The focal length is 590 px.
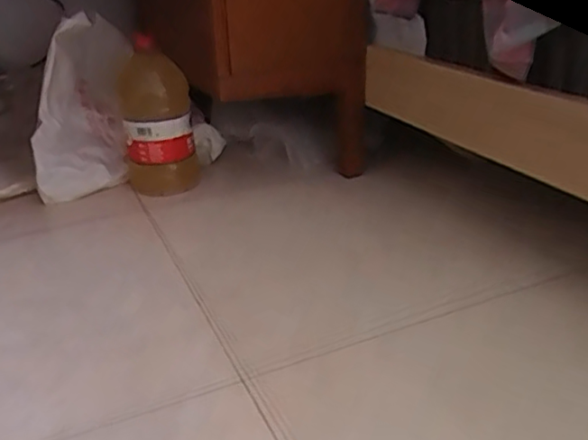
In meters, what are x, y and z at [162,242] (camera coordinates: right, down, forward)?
(-0.244, 0.043, 1.101)

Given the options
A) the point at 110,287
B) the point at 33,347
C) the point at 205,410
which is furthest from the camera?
the point at 110,287

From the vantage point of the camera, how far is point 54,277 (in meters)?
1.057

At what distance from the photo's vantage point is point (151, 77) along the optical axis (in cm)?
122.6

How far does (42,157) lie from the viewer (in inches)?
49.95

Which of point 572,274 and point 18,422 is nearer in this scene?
point 18,422

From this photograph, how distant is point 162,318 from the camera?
0.929 m

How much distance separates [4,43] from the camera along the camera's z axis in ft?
5.025

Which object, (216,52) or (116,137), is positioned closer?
(216,52)

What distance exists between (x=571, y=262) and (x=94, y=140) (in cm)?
103.7

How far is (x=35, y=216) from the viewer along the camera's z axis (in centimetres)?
123.6

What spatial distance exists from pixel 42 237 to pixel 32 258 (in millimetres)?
82

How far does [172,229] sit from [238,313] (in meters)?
0.302

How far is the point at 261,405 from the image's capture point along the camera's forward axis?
2.403 ft

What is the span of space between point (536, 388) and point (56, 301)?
88.4 centimetres

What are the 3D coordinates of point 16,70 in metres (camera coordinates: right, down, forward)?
(-0.715, -0.385, 1.526)

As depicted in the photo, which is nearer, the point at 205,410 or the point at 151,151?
the point at 205,410

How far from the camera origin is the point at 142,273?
102.3 centimetres

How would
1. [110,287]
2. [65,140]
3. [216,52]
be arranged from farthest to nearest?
1. [65,140]
2. [216,52]
3. [110,287]

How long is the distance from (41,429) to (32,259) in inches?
15.96

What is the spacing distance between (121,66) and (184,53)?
0.667ft

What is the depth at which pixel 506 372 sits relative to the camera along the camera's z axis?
3.688 feet

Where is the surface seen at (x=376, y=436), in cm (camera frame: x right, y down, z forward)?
(11.1, 29.3, 79.9)
